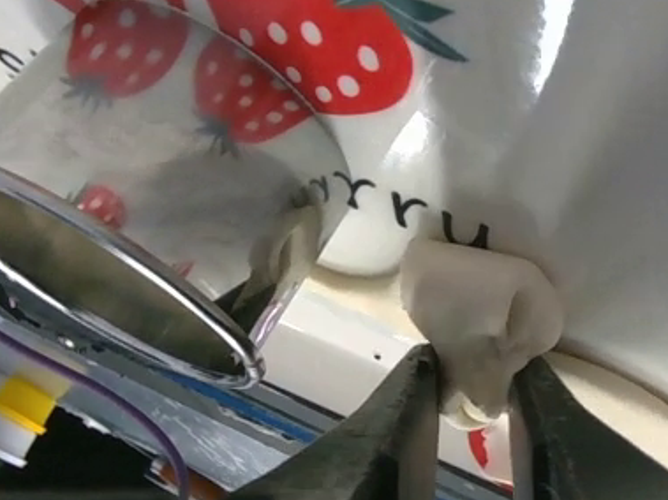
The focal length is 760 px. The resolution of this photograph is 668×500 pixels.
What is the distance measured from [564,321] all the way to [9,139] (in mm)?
91

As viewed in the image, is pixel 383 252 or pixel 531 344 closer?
pixel 531 344

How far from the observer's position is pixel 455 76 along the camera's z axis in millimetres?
97

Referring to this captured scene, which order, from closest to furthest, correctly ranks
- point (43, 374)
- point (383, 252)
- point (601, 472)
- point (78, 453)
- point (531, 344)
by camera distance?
point (601, 472)
point (531, 344)
point (383, 252)
point (43, 374)
point (78, 453)

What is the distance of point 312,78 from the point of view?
0.115 metres

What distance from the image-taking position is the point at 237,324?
11.3 centimetres

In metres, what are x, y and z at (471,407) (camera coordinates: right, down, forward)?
(0.026, 0.029, 0.139)

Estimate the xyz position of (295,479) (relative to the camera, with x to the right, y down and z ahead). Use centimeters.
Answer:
(-0.4, 2.5, 8.3)

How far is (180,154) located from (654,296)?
0.074 meters

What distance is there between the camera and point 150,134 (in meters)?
0.112

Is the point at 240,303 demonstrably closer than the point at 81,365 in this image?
Yes

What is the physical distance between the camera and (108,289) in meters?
0.151

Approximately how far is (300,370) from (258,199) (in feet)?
0.491

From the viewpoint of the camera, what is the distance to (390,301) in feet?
0.537

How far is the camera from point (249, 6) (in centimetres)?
10.9

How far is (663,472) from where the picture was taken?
7.8 cm

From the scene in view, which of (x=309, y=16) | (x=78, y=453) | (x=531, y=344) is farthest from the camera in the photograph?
(x=78, y=453)

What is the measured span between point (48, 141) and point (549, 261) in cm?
7.4

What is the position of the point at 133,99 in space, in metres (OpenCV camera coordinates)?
(-0.027, -0.021, 0.114)

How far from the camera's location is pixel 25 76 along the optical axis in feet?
0.403

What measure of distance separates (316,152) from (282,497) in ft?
0.204

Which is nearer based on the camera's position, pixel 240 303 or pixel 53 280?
pixel 240 303
